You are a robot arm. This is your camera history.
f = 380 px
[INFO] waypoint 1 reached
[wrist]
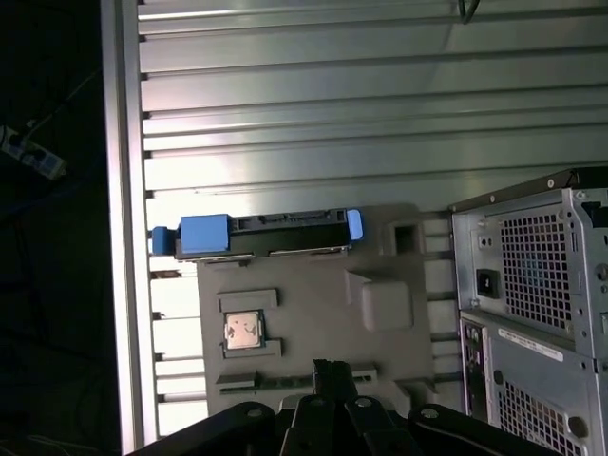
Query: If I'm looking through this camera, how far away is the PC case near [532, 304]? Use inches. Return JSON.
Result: {"value_in": 10.6}
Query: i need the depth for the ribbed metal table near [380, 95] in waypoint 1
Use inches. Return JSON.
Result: {"value_in": 14.8}
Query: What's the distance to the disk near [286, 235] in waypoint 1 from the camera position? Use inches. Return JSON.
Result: {"value_in": 8.4}
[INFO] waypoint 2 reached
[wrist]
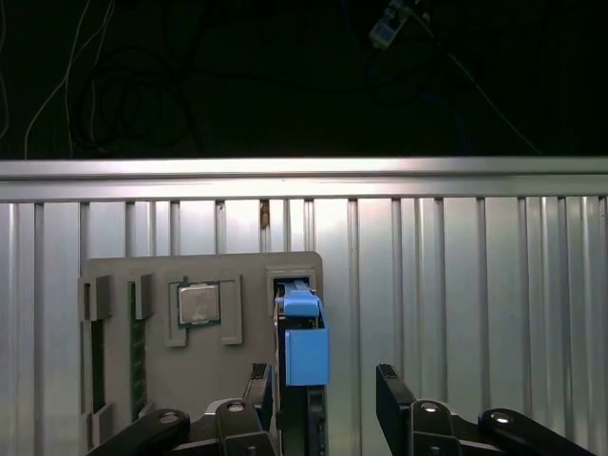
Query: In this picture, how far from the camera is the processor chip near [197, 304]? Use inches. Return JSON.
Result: {"value_in": 12.4}
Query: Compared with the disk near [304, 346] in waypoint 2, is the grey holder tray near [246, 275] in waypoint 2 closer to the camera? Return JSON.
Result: {"value": false}
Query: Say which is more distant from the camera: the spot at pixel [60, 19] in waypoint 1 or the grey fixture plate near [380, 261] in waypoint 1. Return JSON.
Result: {"value": "spot at pixel [60, 19] in waypoint 1"}
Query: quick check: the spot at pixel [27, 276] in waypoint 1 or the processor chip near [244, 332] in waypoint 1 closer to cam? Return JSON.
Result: {"value": "processor chip near [244, 332] in waypoint 1"}
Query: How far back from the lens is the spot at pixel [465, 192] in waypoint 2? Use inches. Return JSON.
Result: {"value_in": 13.6}
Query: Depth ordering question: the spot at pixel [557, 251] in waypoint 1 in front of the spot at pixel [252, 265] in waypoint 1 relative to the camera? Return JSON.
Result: {"value": true}
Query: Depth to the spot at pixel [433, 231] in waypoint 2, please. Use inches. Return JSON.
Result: {"value_in": 13.6}
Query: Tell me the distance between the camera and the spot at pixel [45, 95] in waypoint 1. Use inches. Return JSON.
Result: {"value_in": 46.4}
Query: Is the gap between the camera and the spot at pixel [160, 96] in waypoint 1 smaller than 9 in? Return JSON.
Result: {"value": false}
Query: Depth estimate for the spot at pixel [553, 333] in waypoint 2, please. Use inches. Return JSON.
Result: {"value_in": 13.6}
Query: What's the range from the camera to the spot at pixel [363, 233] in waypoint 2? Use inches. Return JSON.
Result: {"value_in": 13.4}
